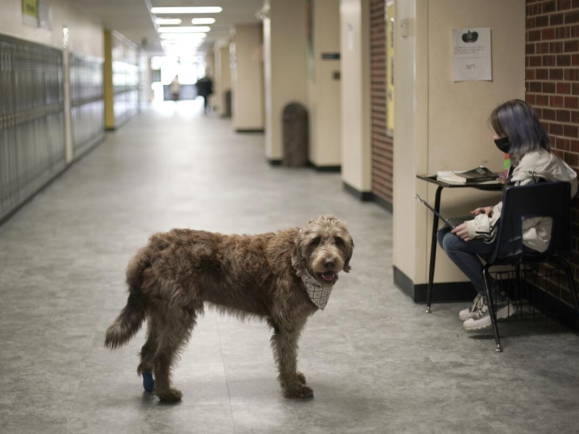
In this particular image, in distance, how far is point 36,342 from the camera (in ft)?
13.4

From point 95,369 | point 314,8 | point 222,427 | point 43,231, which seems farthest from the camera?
point 314,8

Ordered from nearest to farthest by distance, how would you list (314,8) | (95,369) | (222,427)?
(222,427) → (95,369) → (314,8)

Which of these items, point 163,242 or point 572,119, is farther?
point 572,119

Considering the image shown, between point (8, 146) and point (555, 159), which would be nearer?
point (555, 159)

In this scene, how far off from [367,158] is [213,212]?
1.95 meters

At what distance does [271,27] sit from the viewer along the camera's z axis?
12460 millimetres

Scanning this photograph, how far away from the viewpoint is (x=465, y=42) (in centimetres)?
450

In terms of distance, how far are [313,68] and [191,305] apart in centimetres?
838

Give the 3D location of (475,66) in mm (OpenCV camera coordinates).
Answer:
(1098, -888, 4543)

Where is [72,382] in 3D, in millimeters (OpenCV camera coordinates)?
(-986, 751, 3520)

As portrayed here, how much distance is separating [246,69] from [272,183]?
10.3m

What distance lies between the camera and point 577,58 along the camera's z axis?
3.97m

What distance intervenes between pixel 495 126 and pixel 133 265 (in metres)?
1.98

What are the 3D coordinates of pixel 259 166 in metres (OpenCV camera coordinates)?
(-0.50, -0.83, 12.61)

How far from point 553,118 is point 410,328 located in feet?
4.66

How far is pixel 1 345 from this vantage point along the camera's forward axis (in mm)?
4051

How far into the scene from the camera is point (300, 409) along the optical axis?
3.18 meters

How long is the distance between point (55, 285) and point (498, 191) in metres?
3.00

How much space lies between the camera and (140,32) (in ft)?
79.9

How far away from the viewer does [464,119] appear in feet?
15.0

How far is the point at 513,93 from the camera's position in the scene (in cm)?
461

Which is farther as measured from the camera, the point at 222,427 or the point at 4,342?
the point at 4,342
